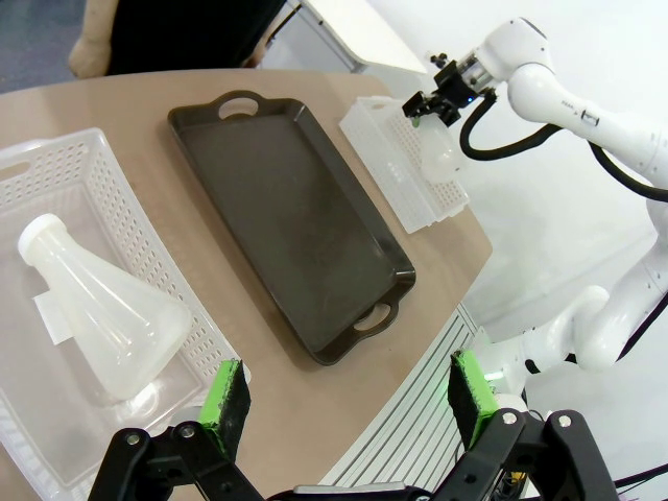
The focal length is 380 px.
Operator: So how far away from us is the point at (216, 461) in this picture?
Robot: 8.1 cm.
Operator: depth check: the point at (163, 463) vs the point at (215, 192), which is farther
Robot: The point at (215, 192).
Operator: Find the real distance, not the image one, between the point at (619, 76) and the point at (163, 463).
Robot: 158.8 cm.
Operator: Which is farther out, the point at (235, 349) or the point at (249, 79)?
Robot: The point at (249, 79).
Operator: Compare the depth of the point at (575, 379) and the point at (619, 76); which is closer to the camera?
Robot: The point at (619, 76).
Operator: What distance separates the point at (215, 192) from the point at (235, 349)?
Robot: 20.3 cm.
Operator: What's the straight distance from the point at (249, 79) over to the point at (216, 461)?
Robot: 66.4 cm.
